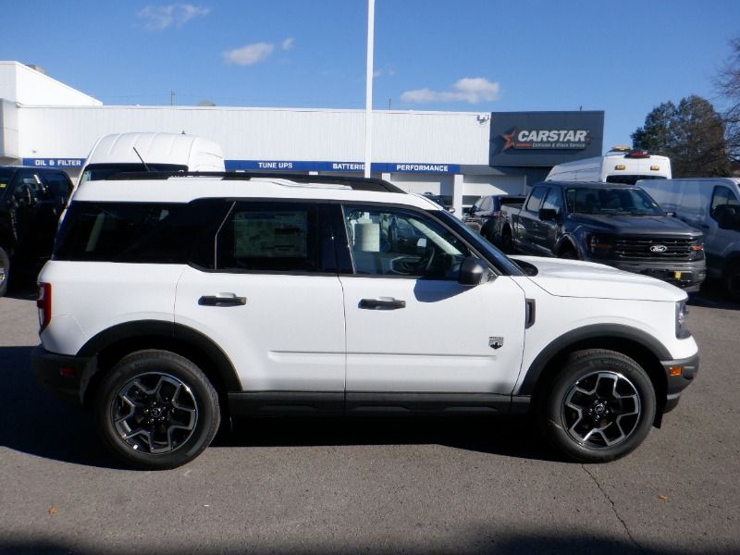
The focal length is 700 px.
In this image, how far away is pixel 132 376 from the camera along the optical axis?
14.5ft

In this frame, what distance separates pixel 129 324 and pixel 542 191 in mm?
10389

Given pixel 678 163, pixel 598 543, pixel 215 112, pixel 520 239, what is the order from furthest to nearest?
pixel 678 163
pixel 215 112
pixel 520 239
pixel 598 543

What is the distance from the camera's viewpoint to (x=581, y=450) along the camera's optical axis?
4633 millimetres

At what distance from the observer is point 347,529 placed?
12.3ft

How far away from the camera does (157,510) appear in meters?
3.95

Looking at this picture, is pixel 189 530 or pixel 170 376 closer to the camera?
pixel 189 530

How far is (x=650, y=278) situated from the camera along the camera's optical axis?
5.08m

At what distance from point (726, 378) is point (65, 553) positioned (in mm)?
6132

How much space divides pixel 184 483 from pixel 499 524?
193cm

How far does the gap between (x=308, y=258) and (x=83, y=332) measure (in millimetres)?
1486

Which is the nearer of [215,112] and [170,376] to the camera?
[170,376]

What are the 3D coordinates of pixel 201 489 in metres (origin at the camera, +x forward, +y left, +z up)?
(4.23, 1.03, -1.29)

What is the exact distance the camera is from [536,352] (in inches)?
179

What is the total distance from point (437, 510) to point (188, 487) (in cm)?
153

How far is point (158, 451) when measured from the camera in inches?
177

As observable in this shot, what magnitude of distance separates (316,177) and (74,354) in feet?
6.73

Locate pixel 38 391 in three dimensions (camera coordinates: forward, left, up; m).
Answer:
(6.09, 2.90, -1.00)

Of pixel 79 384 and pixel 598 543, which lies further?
pixel 79 384

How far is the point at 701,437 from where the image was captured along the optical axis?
522 centimetres

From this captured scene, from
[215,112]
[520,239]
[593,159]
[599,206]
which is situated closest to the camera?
[599,206]

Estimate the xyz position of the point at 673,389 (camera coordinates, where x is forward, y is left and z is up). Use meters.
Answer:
(4.67, -2.04, -0.75)

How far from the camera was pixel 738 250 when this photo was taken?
11.8m
